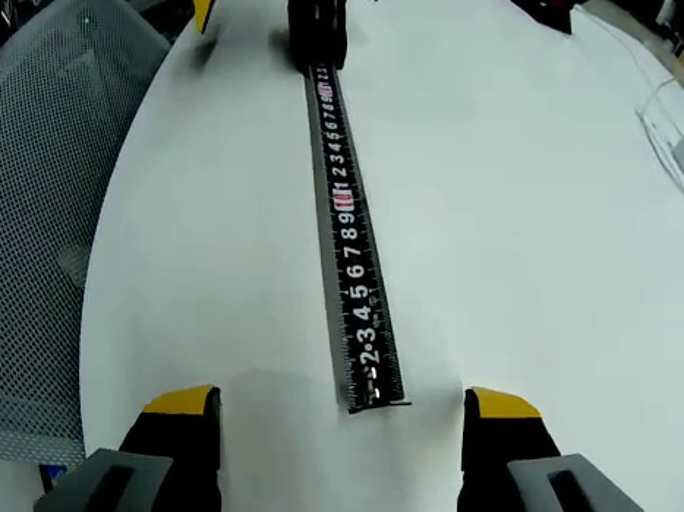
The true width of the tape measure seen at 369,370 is 0.026 m.
